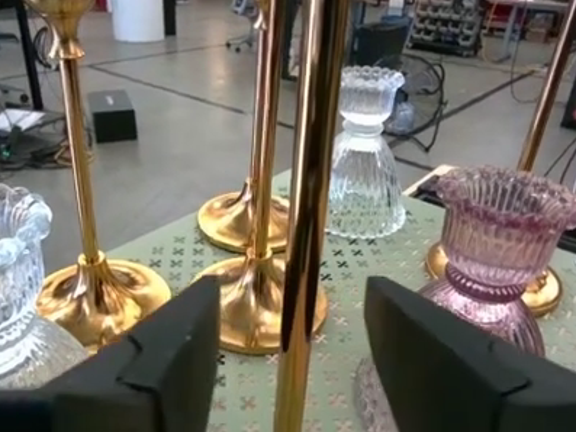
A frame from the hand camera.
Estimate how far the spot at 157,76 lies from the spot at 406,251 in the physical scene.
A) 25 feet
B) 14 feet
B) 14 feet

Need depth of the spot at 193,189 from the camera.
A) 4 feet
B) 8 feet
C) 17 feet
B) 8 feet

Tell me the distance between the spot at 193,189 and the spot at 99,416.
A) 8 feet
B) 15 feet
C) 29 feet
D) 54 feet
A) 8 feet

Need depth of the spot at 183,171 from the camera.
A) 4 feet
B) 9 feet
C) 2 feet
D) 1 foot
B) 9 feet

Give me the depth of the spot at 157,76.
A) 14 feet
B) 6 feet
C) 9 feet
A) 14 feet

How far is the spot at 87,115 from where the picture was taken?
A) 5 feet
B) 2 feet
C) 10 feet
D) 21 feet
C) 10 feet

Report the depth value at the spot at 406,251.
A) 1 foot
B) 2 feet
A) 1 foot

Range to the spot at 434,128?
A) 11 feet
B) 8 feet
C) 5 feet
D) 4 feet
A) 11 feet

